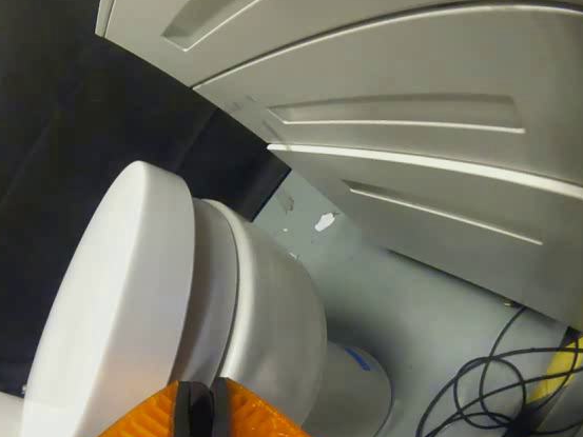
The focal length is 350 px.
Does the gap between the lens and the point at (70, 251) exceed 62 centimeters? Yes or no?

yes

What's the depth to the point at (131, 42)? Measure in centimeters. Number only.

29.1

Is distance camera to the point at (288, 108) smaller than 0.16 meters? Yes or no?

no

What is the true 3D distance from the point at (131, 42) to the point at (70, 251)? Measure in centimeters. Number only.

86.6

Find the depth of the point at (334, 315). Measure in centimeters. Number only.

64.3

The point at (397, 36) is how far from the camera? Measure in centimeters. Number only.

14.4

